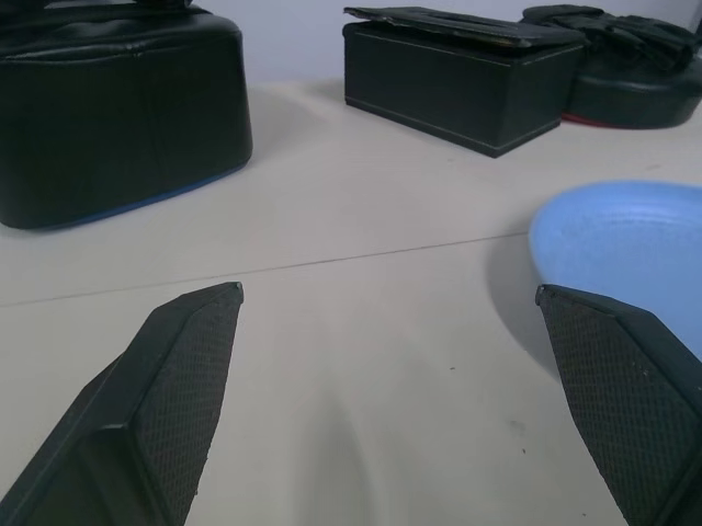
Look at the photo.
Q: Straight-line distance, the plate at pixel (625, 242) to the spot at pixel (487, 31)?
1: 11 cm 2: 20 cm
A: 2
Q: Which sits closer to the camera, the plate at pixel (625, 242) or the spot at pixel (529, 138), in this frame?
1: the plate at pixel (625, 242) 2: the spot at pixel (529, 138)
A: 1
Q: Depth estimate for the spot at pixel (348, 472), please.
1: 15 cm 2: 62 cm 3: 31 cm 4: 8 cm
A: 1
